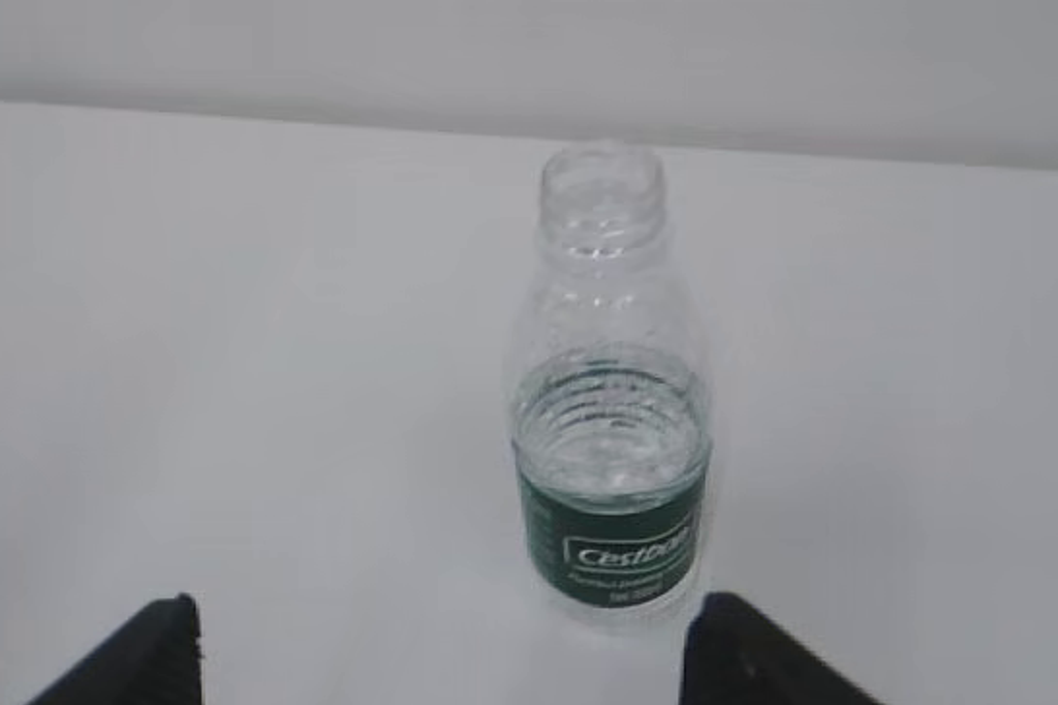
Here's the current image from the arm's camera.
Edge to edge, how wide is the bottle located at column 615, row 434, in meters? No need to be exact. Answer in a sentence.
Width-wise, the bottle located at column 615, row 434 comes in at 0.06 m.
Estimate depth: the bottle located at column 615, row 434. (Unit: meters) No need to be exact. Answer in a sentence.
The camera is separated from the bottle located at column 615, row 434 by 0.26 m.
